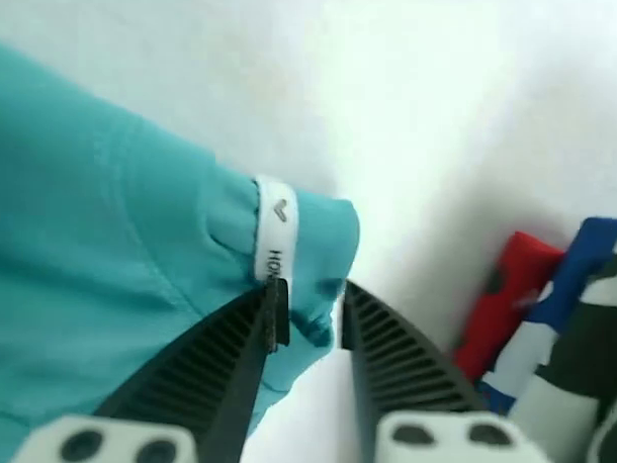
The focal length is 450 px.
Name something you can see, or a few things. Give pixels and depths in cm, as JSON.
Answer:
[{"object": "small white label", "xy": [274, 229], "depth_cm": 12.2}]

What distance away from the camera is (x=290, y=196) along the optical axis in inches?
4.73

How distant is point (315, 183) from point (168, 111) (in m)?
0.04

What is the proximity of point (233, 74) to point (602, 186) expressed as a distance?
107 mm

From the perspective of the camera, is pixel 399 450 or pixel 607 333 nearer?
pixel 399 450

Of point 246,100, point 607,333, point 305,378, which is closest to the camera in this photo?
point 607,333

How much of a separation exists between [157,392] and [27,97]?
3.04 inches

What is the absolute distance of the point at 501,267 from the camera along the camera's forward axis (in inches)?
5.10

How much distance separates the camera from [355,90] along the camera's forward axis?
0.12 m

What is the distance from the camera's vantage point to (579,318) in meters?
0.10

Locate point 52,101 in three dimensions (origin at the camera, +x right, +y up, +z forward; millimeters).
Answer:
(-62, 32, 112)

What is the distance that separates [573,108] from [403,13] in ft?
0.17

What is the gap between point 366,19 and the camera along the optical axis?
115mm

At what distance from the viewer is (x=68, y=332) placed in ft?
0.43

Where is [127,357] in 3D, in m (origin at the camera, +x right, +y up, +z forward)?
(-0.054, -0.038, 0.137)

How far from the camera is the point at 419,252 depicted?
13.5 cm

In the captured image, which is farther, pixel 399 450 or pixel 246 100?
pixel 246 100

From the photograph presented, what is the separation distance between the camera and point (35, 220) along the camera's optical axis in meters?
0.12
